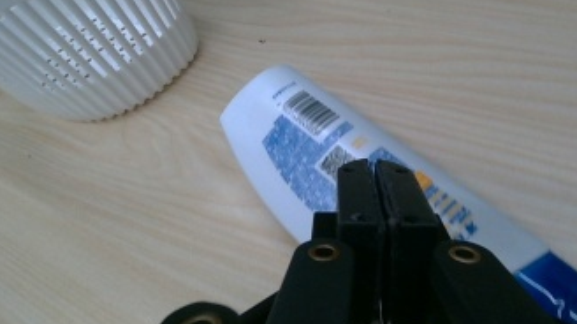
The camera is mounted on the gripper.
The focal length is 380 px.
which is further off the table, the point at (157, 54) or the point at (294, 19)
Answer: the point at (157, 54)
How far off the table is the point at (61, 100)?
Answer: 1.1 inches
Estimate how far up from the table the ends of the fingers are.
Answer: 2.6 inches
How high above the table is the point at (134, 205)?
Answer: 0.0 inches
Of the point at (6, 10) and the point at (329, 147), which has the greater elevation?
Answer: the point at (6, 10)
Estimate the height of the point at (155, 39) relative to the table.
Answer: 1.4 inches
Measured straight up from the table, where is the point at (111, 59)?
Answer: 1.6 inches
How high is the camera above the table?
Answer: 6.5 inches
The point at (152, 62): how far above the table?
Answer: 1.0 inches
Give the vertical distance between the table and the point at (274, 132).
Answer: 1.2 inches
